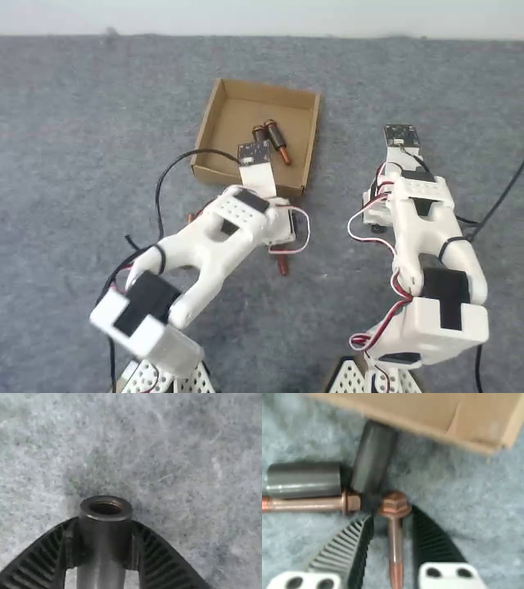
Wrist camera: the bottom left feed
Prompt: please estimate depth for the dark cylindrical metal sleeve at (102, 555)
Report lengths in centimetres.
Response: 11 cm.

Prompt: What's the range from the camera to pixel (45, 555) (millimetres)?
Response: 102 mm.

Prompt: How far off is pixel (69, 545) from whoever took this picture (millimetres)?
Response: 109 mm.

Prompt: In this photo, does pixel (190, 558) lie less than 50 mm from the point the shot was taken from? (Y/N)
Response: N.

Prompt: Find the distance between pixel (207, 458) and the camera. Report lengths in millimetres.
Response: 113 mm.

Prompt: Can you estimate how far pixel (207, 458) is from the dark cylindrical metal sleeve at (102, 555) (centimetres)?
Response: 5 cm.

